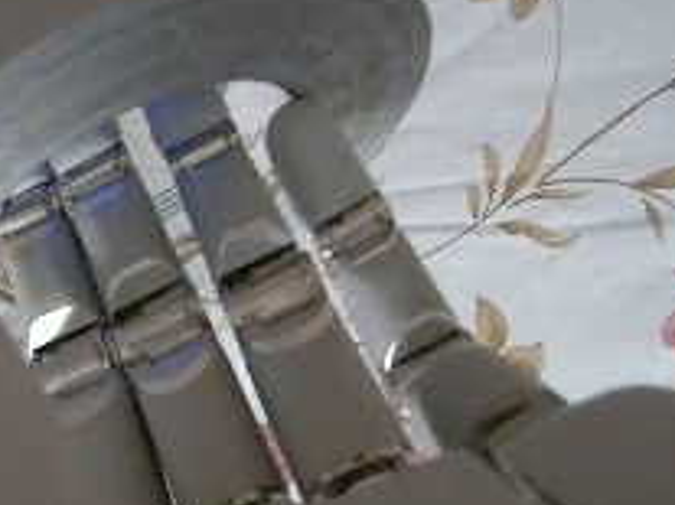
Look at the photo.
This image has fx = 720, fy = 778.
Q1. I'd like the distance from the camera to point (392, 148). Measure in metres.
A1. 0.463 metres from the camera.

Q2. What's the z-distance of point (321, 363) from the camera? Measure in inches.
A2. Looks like 4.1 inches.

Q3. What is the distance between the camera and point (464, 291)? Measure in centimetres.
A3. Estimated at 44.2 centimetres.

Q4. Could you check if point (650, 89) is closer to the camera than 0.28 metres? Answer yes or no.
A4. no

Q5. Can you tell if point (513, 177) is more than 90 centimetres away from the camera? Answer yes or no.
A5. no

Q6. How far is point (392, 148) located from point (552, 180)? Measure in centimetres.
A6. The distance is about 8.5 centimetres.

